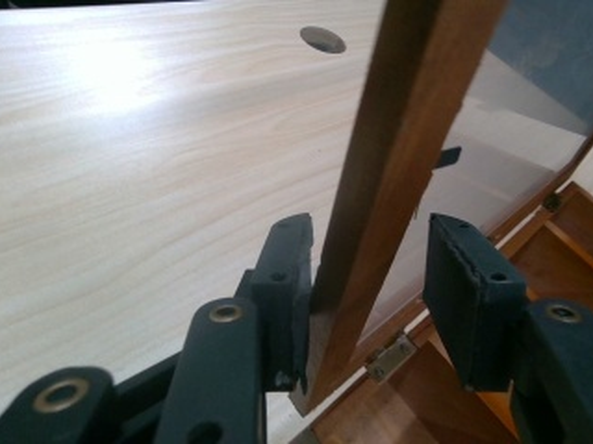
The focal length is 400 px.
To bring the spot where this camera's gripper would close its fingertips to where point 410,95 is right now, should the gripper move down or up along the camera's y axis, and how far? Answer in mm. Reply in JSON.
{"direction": "up", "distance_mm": 24}

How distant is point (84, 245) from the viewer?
0.690 feet

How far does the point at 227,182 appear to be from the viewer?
10.22 inches

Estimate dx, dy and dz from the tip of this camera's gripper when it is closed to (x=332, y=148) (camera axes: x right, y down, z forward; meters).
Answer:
(0.009, -0.064, 0.195)

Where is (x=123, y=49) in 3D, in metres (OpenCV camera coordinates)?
(-0.132, -0.132, 0.317)

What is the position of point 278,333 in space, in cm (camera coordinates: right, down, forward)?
(-0.3, 2.1, 7.6)

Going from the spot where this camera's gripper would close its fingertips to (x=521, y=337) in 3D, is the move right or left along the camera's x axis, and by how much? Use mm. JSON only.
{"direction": "right", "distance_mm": 20}

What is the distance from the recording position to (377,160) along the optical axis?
0.187ft

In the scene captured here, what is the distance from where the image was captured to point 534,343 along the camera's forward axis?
0.199 feet

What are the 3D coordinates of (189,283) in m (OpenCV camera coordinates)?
(-0.054, 0.032, 0.211)

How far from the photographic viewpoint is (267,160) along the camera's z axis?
282 millimetres

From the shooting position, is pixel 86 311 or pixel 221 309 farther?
pixel 86 311

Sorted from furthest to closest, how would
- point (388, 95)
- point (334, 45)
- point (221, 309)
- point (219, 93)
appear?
point (334, 45)
point (219, 93)
point (221, 309)
point (388, 95)

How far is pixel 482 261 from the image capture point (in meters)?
0.075

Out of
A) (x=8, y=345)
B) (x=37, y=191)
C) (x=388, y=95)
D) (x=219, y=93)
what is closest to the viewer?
(x=388, y=95)

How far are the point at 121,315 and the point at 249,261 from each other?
0.068 meters

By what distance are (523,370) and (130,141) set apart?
0.252m

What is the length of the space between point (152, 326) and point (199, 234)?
0.058 metres

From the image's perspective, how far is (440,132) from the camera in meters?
0.059

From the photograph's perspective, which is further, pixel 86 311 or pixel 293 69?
pixel 293 69

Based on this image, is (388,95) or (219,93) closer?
(388,95)

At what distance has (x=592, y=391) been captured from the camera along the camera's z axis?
0.048m

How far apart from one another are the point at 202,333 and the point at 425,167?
4.5 cm

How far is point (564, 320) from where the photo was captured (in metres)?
0.061

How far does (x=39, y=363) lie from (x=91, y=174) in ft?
0.353

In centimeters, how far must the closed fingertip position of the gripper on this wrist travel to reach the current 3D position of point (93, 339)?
13.7

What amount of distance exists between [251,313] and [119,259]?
6.35 inches
